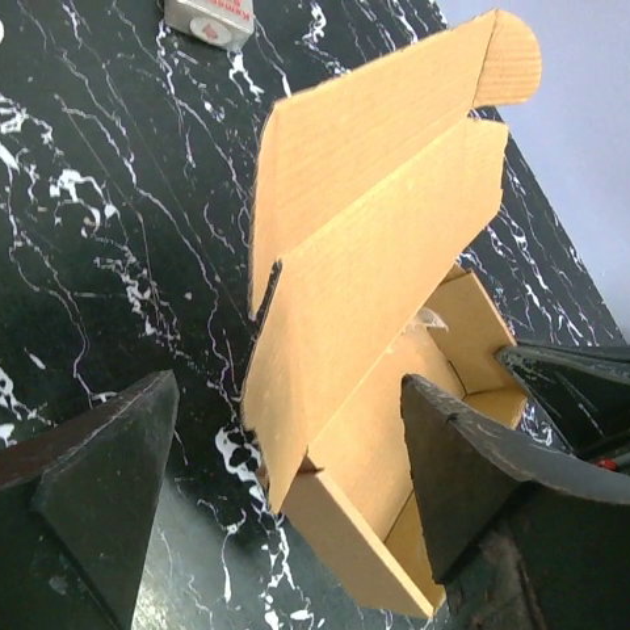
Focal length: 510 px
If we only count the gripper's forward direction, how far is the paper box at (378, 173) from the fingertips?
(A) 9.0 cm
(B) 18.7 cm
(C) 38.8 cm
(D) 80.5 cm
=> A
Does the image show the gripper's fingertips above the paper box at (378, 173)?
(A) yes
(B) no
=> B
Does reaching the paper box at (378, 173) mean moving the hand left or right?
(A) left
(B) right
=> B
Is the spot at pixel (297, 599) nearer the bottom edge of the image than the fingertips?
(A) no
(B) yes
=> B
